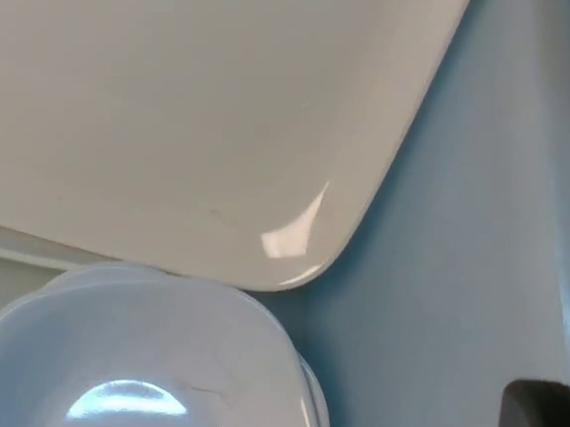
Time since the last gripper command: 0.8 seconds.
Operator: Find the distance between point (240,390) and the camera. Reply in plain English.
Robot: Point (240,390) sits about 344 mm away.
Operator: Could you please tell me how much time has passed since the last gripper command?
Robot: It has been 0.8 seconds since the last gripper command.
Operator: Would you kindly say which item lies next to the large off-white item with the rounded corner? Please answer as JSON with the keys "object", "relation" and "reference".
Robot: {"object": "rounded white dish", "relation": "next to", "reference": "large off-white item with the rounded corner"}
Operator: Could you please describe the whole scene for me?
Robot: The photo is a close view of a glossy off-white item with a rounded corner, with rounded white dishes at the lower left. A smooth blue surface fills the right side, and a dark object, probably part of the gripper, shows at the bottom right corner. Bright reflections of light are visible on the white items.
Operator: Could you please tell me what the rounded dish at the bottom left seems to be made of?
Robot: It seems to be made of a smooth, glossy material such as ceramic or hard plastic.
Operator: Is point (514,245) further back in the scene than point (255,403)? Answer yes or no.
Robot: No.
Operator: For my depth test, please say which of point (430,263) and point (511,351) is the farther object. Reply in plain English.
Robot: Point (430,263) is more distant.
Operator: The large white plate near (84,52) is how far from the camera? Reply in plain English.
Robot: Its depth is about 381 mm.
